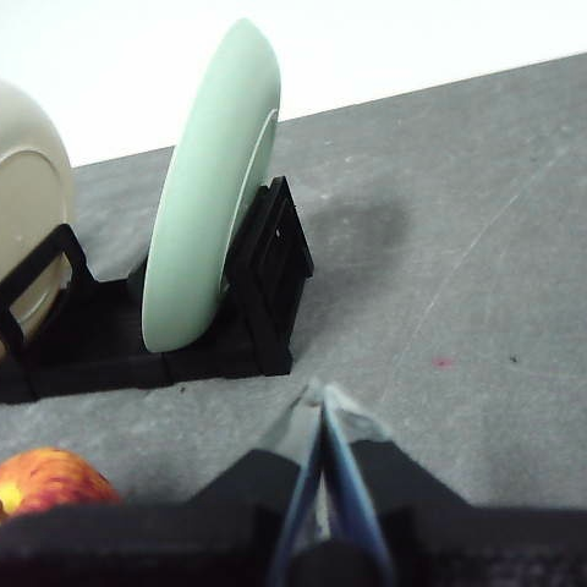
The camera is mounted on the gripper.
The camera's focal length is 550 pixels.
Which way should the wrist camera pan, left or right, to push the apple out of the image soonest? -> Right.
As the wrist camera sees it, which direction, left or right, takes the gripper away from contact with the apple? -> Right.
